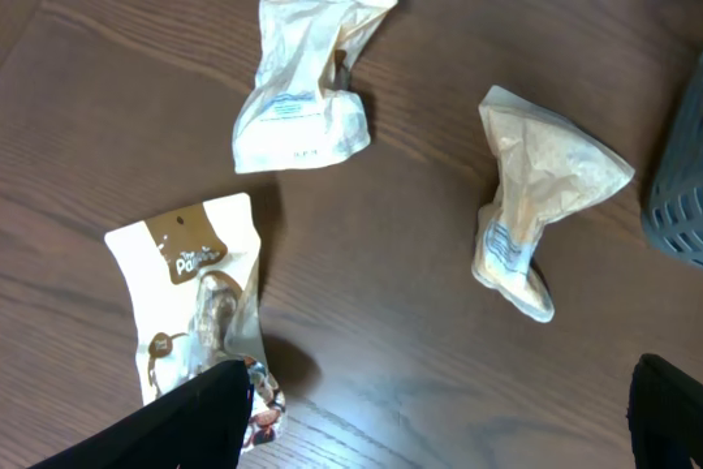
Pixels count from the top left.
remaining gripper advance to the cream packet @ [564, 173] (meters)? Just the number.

0.290

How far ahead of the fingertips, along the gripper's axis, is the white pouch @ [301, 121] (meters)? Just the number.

0.302

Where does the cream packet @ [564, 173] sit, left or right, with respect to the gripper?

right

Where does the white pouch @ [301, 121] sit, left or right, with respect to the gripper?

left

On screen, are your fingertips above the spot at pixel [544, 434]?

yes

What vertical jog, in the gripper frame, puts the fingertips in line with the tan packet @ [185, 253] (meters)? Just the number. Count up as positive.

-0.111

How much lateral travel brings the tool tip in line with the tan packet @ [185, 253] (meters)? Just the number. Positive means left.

0.207

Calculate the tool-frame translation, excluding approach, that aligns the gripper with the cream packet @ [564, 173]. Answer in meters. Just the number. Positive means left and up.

(-0.134, -0.044)

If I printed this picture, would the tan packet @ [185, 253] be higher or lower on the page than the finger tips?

higher

